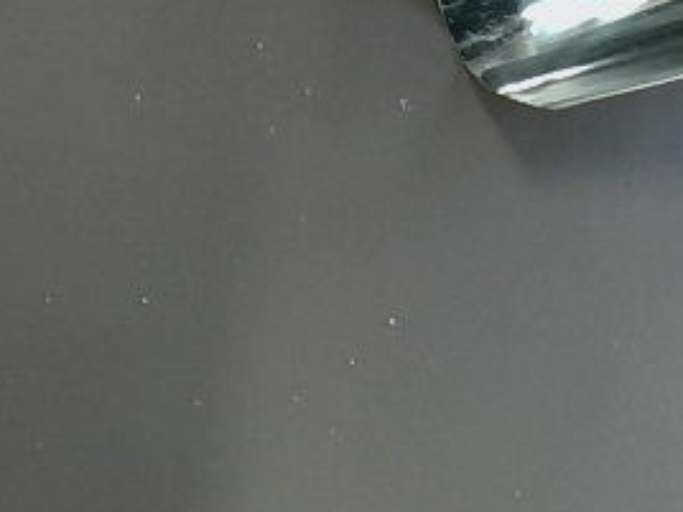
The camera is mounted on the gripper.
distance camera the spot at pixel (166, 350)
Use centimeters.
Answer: Approx. 34.0 cm
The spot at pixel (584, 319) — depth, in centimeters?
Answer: Approx. 33.7 cm
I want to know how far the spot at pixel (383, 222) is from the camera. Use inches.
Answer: Approx. 13.4 in
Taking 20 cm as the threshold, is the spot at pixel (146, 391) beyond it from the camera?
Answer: Yes
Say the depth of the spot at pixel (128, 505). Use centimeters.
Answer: Approx. 33.8 cm
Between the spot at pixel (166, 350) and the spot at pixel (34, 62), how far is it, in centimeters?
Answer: Approx. 9.0 cm
